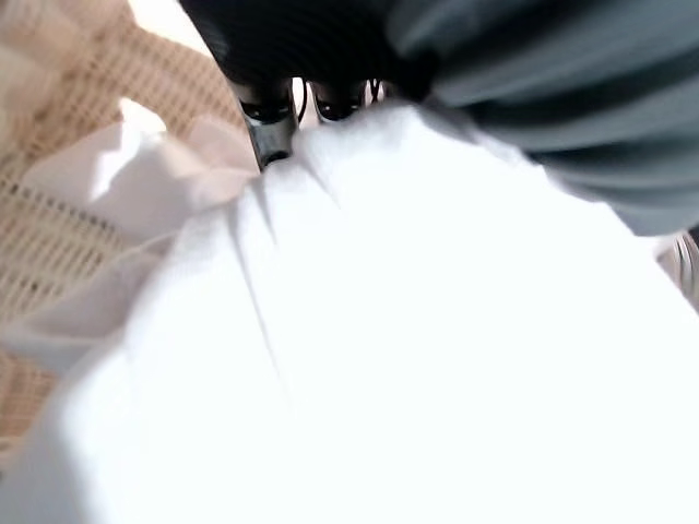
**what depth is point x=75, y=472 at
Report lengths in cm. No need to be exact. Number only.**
6

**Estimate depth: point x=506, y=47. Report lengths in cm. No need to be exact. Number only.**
6

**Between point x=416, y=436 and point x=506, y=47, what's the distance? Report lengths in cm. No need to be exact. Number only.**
7

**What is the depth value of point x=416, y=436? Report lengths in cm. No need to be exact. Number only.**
6

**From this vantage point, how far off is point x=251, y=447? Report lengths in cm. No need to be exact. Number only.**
7

